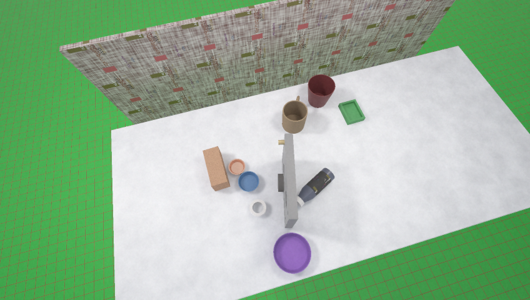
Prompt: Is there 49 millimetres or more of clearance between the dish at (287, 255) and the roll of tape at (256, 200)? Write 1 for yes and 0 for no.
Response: 1

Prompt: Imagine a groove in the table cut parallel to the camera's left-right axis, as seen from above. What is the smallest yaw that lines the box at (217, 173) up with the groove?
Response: Around 72 deg

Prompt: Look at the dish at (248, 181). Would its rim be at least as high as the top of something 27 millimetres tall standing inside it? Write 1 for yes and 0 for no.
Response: 0

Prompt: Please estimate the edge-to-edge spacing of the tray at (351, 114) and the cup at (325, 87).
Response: Around 39 millimetres

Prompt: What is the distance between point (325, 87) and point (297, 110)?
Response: Around 134 millimetres

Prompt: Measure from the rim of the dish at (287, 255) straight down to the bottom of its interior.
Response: Around 23 millimetres

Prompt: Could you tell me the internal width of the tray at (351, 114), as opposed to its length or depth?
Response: Around 46 millimetres

